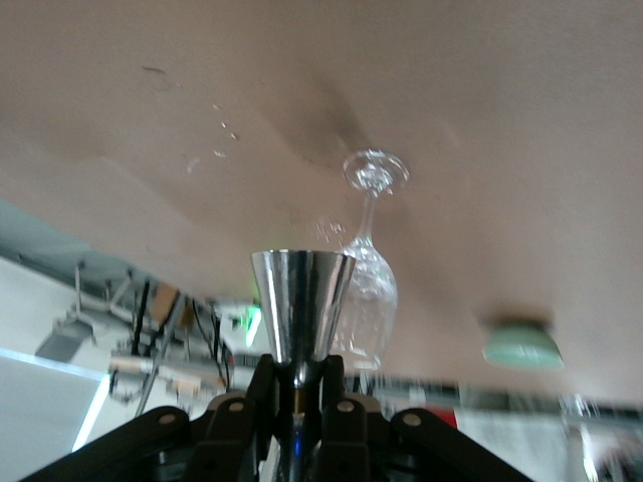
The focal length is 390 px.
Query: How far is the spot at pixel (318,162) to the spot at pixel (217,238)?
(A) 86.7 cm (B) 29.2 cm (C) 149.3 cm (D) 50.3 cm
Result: (B)
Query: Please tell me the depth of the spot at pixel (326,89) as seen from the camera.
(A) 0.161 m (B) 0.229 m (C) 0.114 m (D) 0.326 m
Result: (D)
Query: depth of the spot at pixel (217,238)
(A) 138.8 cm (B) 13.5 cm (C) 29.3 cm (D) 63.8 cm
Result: (D)
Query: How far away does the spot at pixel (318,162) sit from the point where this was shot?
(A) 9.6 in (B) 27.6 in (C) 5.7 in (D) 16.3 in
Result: (D)
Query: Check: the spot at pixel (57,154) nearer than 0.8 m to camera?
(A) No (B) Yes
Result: (B)
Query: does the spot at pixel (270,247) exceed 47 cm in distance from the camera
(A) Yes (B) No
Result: (A)
